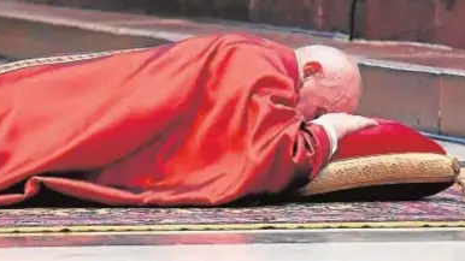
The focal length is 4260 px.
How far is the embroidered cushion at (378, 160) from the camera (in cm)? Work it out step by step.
Edge pixels: (306, 184), (455, 181)
Actual size: about 32.0 cm
Size in pixels = sqrt((455 - 306)^2 + (184 - 181)^2) = 149 px
Depth = focal length * actual size / size in pixels = 4260 * 32.0 / 149 = 914.9 cm
